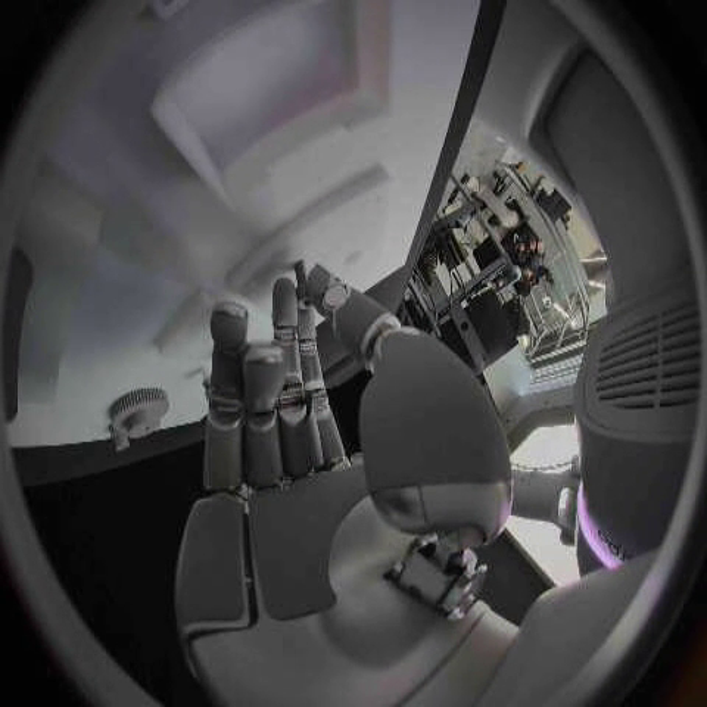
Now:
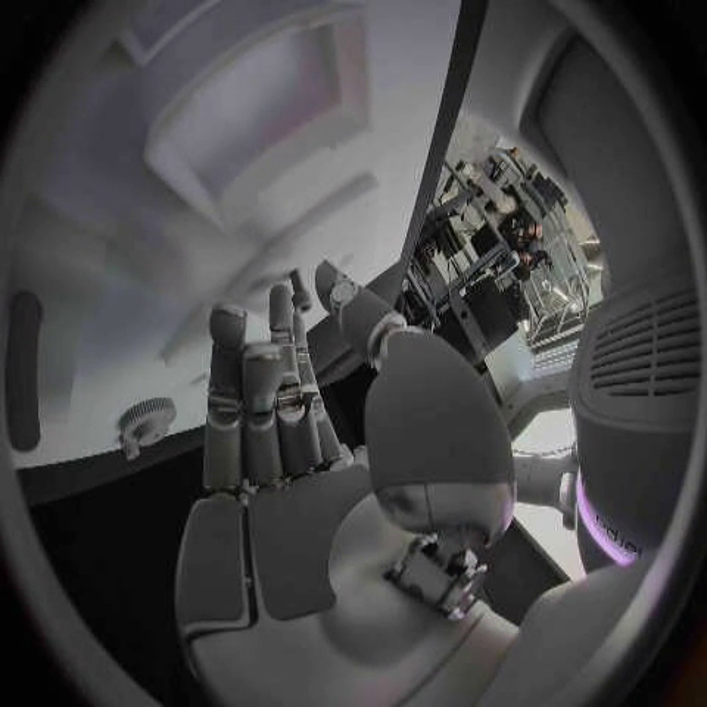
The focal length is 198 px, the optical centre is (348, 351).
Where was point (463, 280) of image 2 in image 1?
[464, 292]
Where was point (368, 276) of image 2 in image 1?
[376, 276]
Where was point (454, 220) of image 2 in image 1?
[457, 231]
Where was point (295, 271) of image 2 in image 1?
[300, 263]
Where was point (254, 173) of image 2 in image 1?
[265, 148]
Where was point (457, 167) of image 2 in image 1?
[462, 179]
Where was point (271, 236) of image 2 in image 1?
[279, 222]
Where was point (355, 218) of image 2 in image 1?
[365, 213]
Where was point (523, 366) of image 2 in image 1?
[522, 380]
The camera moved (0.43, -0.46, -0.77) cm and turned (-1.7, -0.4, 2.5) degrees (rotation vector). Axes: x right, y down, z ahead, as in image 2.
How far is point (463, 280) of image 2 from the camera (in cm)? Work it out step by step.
In image 1: (464, 292)
Lens distortion: too large to triangulate
Depth ≈ 97.6 cm
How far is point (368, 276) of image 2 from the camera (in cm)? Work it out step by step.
In image 1: (376, 276)
Lens distortion: too large to triangulate
Depth ≈ 25.1 cm
